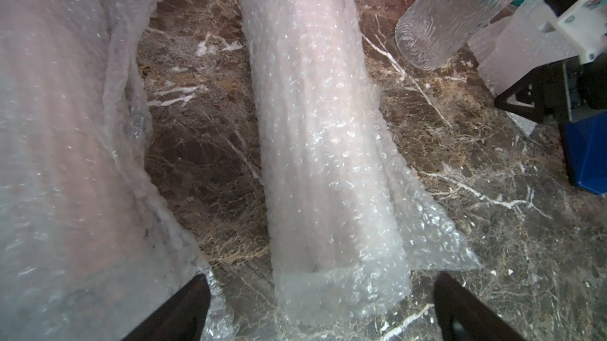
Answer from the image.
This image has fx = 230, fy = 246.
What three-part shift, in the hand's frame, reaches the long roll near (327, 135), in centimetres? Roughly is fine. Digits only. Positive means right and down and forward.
[+0, -3, +7]

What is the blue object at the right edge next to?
It is next to a black gripper-like part.

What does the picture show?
Long pinkish items wrapped in bubble wrap lie on a brown marbled surface with white veins, with a clear container and a black mechanical part near the top right.

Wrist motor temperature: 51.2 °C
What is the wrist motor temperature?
The wrist motor temperature is 51.2 °C.

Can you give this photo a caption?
Bubble-wrapped bundles on a dark marbled surface.

